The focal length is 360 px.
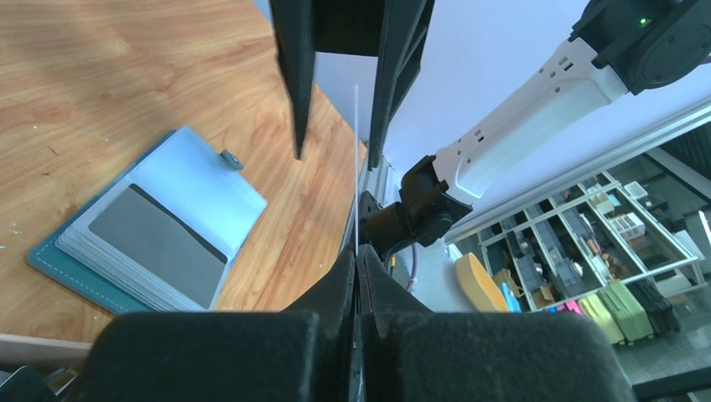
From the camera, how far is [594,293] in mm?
3756

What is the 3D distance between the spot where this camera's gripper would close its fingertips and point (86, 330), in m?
0.16

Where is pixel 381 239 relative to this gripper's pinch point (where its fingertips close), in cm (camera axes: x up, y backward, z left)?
(-2.9, -33.7, -2.7)

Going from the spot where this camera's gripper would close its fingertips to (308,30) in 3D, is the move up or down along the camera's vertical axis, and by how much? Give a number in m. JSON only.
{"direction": "up", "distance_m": 0.094}

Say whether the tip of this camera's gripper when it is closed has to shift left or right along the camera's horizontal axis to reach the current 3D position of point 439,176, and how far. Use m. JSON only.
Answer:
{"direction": "right", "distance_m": 0.094}

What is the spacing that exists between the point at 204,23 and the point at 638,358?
4381mm

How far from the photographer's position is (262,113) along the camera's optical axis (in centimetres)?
45.2

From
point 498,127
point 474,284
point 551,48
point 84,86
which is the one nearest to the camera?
point 84,86

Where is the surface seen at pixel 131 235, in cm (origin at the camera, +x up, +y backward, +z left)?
(-1.9, -21.8, 14.0)

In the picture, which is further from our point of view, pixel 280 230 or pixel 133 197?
pixel 280 230

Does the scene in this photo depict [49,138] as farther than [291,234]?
No

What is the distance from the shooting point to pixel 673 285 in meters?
3.61

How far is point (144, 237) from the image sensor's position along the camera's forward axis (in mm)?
225

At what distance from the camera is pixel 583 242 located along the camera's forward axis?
4284 millimetres

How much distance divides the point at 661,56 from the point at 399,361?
384 mm

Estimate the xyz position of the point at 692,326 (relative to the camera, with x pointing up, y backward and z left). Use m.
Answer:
(-1.133, -3.337, -3.083)

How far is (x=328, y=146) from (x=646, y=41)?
0.40 meters

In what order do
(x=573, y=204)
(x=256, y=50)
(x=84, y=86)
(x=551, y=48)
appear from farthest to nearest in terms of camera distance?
1. (x=573, y=204)
2. (x=551, y=48)
3. (x=256, y=50)
4. (x=84, y=86)

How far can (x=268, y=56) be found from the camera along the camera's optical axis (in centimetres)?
55.2

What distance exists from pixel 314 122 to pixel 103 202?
386mm

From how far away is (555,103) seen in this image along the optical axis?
0.35 meters

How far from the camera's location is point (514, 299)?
4.06 metres

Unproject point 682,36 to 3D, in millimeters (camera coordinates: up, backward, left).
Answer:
(133, -284, -254)

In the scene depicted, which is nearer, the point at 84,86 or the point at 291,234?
the point at 84,86

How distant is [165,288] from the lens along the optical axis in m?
0.22

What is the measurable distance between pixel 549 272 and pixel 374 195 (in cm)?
441.8
